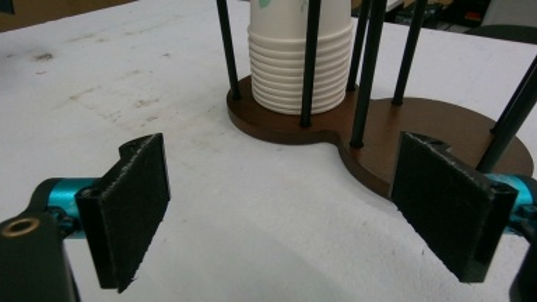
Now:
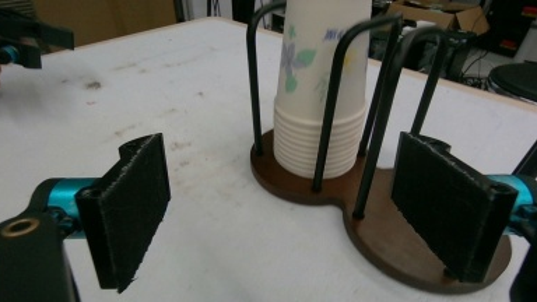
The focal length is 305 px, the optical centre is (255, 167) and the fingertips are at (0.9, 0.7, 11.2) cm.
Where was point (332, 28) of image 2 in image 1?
out of view
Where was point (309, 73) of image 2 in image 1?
out of view
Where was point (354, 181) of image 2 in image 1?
[347, 113]
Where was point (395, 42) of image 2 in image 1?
out of view
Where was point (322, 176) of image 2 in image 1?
[310, 111]
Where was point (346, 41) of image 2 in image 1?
out of view
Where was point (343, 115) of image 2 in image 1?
[328, 31]
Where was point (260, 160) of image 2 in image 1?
[239, 104]
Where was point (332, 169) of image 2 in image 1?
[321, 101]
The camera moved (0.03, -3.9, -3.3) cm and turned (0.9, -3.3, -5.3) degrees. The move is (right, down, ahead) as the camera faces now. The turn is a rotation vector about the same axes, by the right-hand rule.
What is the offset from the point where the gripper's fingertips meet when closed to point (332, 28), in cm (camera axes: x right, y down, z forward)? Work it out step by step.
In image 1: out of view, so can't triangulate
Depth by eye: about 18.0 cm
Right of the camera = (x - centre x) * depth / focal length = (332 - 255) * 18.0 / 305 = 4.5 cm
Down from the camera = (y - centre y) * depth / focal length = (28 - 167) * 18.0 / 305 = -8.2 cm
From the fingertips = (right, down, depth) - fingertips = (4.5, -8.2, 18.0) - (0.9, 0.7, 11.2) = (3.6, -8.9, 6.8) cm
Is that point where the fingertips would close? no
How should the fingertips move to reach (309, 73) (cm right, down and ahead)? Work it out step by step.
In image 1: out of view, so can't triangulate
Depth by eye: about 19.8 cm
Right of the camera = (x - centre x) * depth / focal length = (309 - 255) * 19.8 / 305 = 3.5 cm
Down from the camera = (y - centre y) * depth / focal length = (73 - 167) * 19.8 / 305 = -6.1 cm
From the fingertips = (right, down, depth) - fingertips = (3.5, -6.1, 19.8) - (0.9, 0.7, 11.2) = (2.6, -6.8, 8.6) cm
Is that point where the fingertips would close? no
